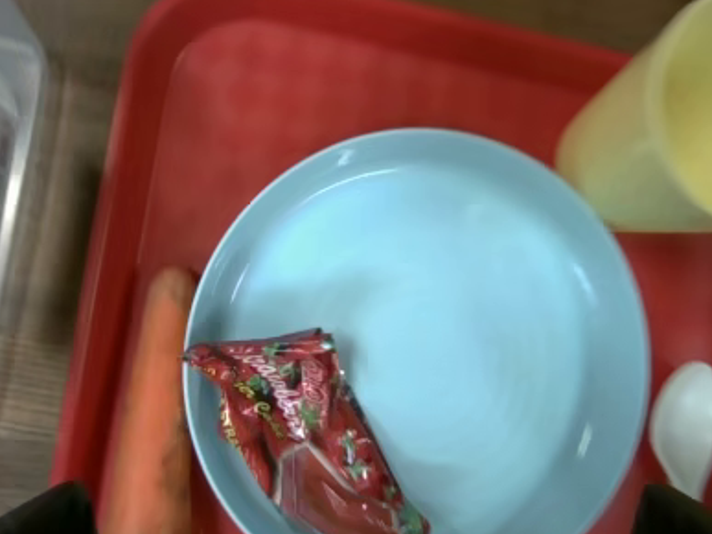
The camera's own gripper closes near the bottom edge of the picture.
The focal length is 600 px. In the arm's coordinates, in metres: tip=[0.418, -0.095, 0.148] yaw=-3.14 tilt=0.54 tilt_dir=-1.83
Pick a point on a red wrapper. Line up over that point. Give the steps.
Red wrapper: pixel (315, 455)
Where the gripper would land: (311, 413)
Gap right in the picture ≈ 0.001 m
Gap up in the picture ≈ -0.016 m
Picture right, in the arm's axes = (cos(yaw), sin(yaw)) = (cos(-3.14), sin(-3.14)) = (-1.000, -0.002)
Picture up, in the arm's axes = (-sin(yaw), cos(yaw)) = (0.002, -1.000)
Move = gap right × picture right + gap up × picture up = 0.001 × (-1.000, -0.002) + (-0.016) × (0.002, -1.000) = (-0.001, 0.016) m
New position = tip + move = (0.418, -0.095) + (-0.001, 0.016) = (0.417, -0.079) m
Distance to move = √((-0.001)² + 0.016²) = 0.016 m
Lined up to begin with (within 0.02 m)? 0.016 < 0.02, so yes
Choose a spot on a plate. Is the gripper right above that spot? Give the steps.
Plate: pixel (497, 339)
Where the gripper would land: (311, 413)
Gap right in the picture ≈ 0.079 m
Gap up in the picture ≈ 0.028 m
Picture right, in the arm's axes = (cos(yaw), sin(yaw)) = (cos(-3.14), sin(-3.14)) = (-1.000, -0.002)
Picture up, in the arm's axes = (-sin(yaw), cos(yaw)) = (0.002, -1.000)
Move = gap right × picture right + gap up × picture up = 0.079 × (-1.000, -0.002) + 0.028 × (0.002, -1.000) = (-0.079, -0.028) m
New position = tip + move = (0.418, -0.095) + (-0.079, -0.028) = (0.339, -0.123) m
Distance to move = √((-0.079)² + (-0.028)²) = 0.084 m
Lined up (within 0.02 m)? 0.084 ≥ 0.02, so no
